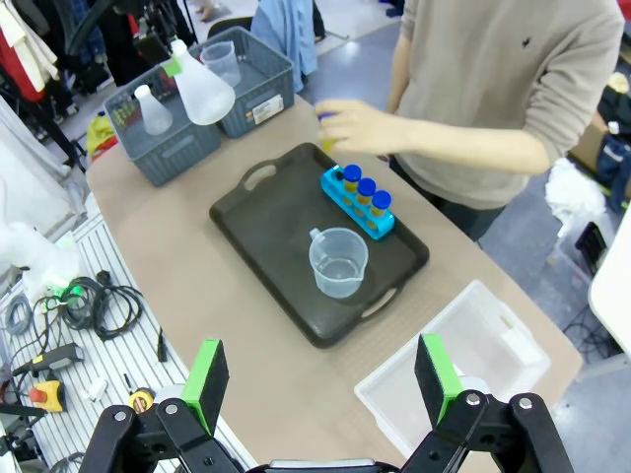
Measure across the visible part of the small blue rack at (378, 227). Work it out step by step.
Real span ≈ 17.8 cm
Opposite edges: (325, 171), (389, 232)
Span in pixels = sqrt((389 - 325)^2 + (232 - 171)^2) = 88 px
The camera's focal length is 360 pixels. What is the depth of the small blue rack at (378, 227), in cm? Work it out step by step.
Distance from the camera = focal length * real span / span in pixels = 360 * 17.8 / 88 = 72.8 cm
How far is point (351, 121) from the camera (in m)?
0.507
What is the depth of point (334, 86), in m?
2.203
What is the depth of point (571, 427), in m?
1.224
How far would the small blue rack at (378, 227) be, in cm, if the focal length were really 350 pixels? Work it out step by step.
Distance from the camera = focal length * real span / span in pixels = 350 * 17.8 / 88 = 70.8 cm
